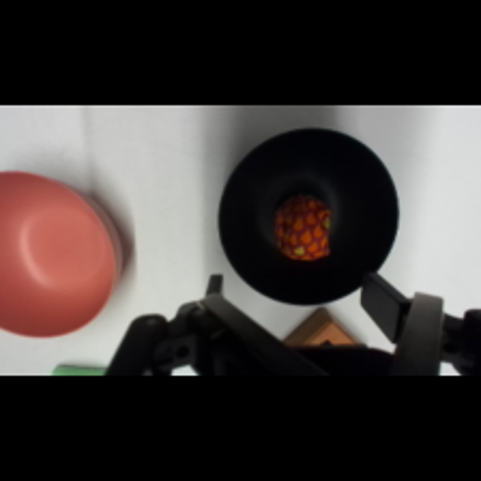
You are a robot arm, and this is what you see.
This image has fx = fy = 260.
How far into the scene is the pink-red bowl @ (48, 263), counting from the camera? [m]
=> Roughly 0.323 m from the viewpoint.
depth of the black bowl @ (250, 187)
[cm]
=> The camera is 29.6 cm from the black bowl @ (250, 187).
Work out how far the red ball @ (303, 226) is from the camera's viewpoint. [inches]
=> The red ball @ (303, 226) sits about 11.1 in away.
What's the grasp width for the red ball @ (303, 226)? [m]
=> It measures about 0.058 m.
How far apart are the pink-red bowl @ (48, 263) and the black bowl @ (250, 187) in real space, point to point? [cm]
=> Straight line: 26.7 cm.
